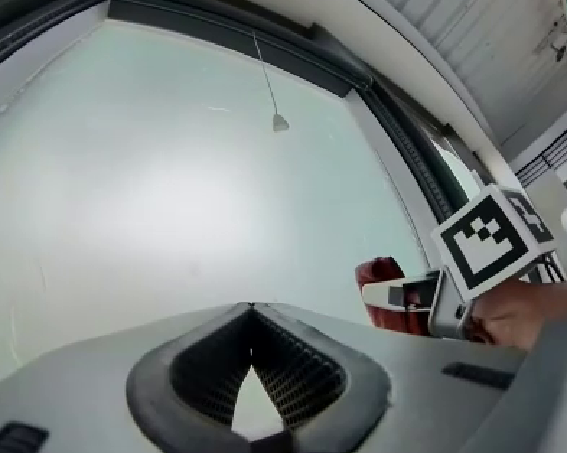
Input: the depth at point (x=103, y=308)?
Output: Roughly 14.2 cm.
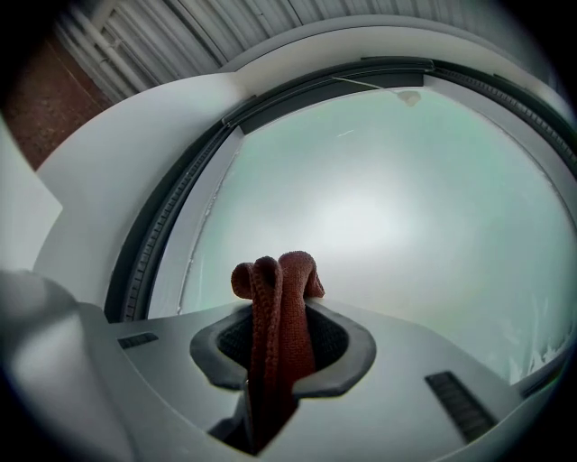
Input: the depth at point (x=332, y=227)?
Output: Roughly 14.5 cm.
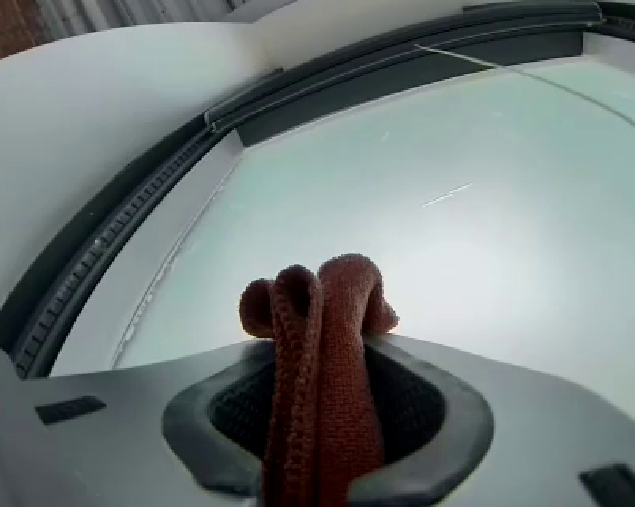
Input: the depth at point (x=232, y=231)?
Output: Roughly 27.5 cm.
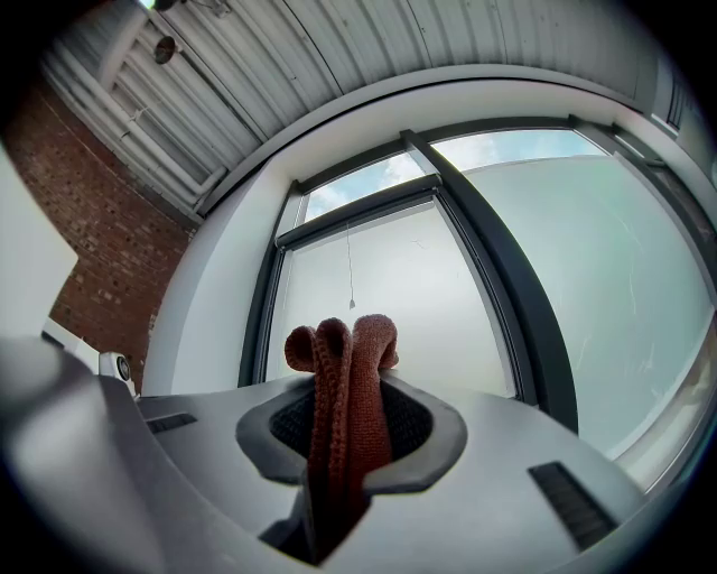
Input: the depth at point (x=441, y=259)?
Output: Roughly 55.5 cm.
